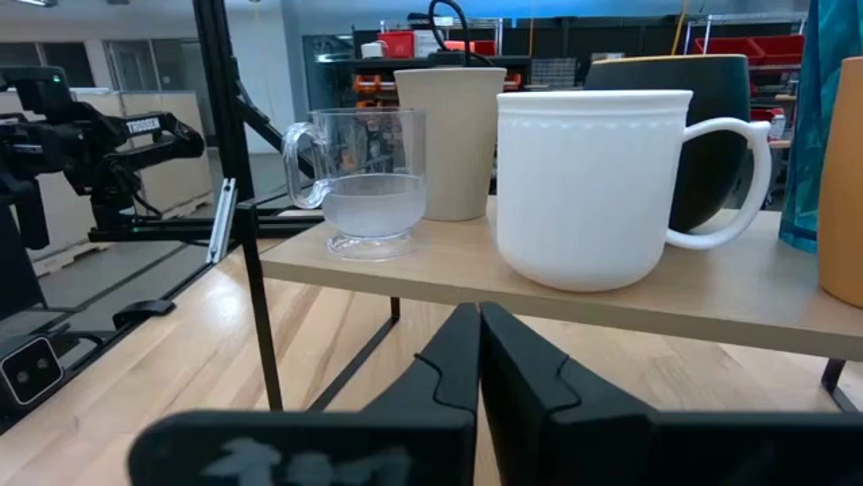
Q1. Fingers closer to the beige cup at (453, 92) or the handle at (310, 201)?
A1. the handle

